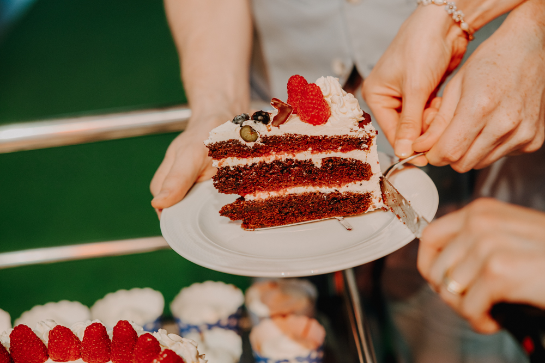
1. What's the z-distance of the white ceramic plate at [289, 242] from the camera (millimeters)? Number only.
379
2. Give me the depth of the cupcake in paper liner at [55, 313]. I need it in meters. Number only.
0.371
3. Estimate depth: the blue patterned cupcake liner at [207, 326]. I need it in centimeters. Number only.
40.1
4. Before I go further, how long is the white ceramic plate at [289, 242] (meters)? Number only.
0.201
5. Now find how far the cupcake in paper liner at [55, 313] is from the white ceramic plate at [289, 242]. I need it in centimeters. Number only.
18.7
